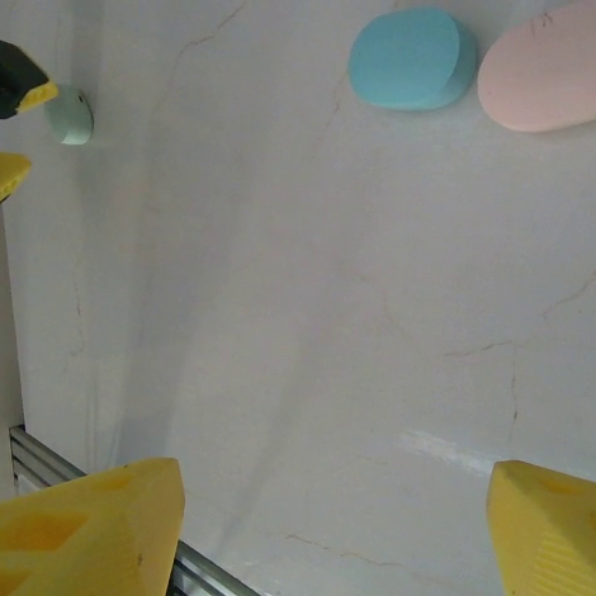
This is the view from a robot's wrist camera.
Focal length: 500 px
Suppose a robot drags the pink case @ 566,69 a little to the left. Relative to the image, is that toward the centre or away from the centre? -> Toward the centre
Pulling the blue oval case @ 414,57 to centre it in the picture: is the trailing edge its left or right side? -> Right
